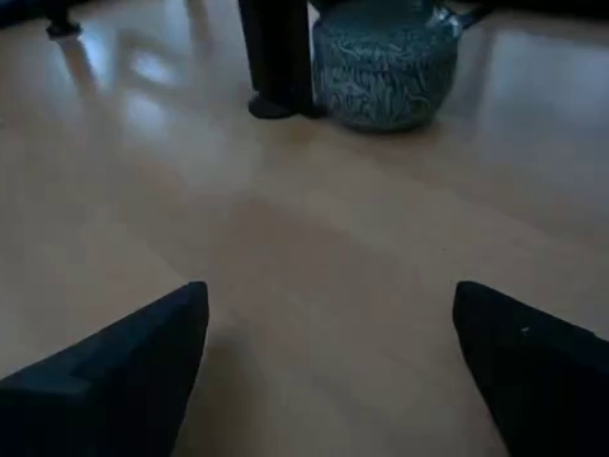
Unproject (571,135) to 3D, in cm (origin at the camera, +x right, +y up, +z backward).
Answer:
(11.2, 3.9, -17.5)

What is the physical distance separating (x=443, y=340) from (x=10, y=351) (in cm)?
12.3

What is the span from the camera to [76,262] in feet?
0.464

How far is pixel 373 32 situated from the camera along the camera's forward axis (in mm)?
163

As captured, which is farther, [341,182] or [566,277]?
[341,182]

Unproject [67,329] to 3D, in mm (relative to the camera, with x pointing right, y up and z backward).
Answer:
(-71, -30, -120)

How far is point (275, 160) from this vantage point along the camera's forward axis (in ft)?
0.584

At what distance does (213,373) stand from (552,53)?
249 mm

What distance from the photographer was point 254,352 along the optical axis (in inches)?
4.37

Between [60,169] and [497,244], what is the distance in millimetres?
187

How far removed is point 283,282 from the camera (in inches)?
5.04

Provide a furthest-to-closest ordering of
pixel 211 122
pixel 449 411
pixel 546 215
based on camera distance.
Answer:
pixel 211 122 → pixel 546 215 → pixel 449 411

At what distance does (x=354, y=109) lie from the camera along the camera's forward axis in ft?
0.579

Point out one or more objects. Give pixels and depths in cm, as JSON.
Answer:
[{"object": "mug", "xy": [382, 62], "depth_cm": 16.1}]

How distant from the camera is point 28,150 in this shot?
204mm

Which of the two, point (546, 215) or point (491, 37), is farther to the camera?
point (491, 37)

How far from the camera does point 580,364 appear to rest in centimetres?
6.6
